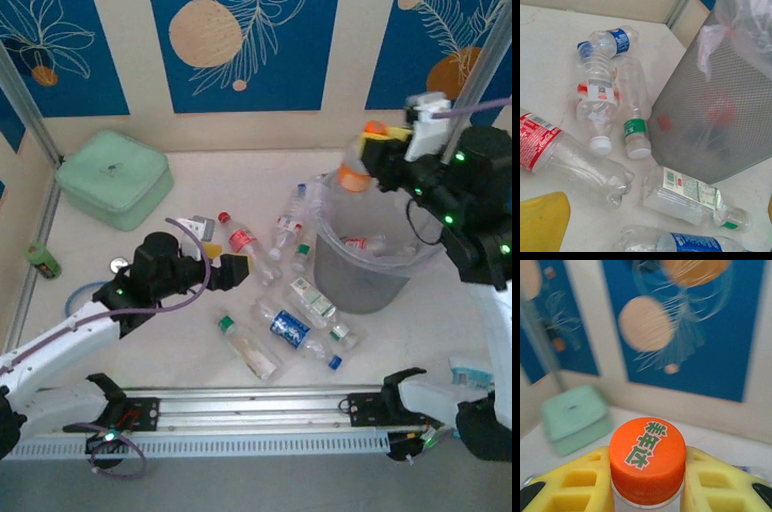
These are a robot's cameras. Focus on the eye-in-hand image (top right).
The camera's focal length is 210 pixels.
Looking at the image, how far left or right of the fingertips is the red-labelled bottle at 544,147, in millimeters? Close to 145 millimeters left.
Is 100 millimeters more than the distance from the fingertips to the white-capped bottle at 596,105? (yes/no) no
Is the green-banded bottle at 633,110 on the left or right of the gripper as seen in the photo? Confirmed: left.
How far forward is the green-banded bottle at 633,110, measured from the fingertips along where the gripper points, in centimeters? Approx. 26.9 centimeters.
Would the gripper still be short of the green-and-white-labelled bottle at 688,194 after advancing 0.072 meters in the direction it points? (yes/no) yes
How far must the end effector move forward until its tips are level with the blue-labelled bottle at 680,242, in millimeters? Estimated 100 millimeters.
